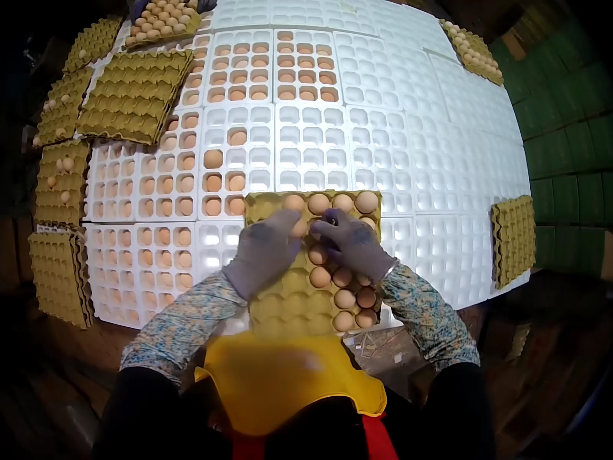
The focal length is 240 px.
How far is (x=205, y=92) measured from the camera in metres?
0.505

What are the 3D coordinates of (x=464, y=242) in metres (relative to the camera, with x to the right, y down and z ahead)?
(0.493, 0.041, 0.613)

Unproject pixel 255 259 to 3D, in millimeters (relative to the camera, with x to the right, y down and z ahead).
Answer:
(-75, 44, 341)

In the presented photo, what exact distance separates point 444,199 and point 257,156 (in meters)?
0.544

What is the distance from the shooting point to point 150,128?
0.438 meters

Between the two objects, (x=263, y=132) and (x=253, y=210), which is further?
(x=263, y=132)

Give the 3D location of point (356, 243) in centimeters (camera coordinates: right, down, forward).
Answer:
(8.0, 2.1, 37.4)

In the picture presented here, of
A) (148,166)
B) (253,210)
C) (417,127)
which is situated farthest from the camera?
(417,127)

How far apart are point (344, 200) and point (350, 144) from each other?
7.22 inches

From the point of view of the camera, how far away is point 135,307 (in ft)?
1.628

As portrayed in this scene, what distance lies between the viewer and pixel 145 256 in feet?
1.688

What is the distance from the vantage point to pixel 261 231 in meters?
0.354

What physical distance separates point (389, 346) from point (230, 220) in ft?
4.812

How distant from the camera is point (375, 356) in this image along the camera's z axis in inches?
55.93

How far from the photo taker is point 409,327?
1.126ft

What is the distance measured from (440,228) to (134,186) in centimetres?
84.9

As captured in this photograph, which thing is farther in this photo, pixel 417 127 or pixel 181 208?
pixel 417 127

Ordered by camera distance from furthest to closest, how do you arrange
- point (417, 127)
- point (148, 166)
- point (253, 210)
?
point (417, 127) > point (148, 166) > point (253, 210)

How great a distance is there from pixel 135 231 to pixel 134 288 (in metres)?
0.160

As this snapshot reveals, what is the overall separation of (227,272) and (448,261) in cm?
61.0

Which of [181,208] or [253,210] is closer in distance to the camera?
[253,210]

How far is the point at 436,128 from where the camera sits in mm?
600

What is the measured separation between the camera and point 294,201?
45.3 cm
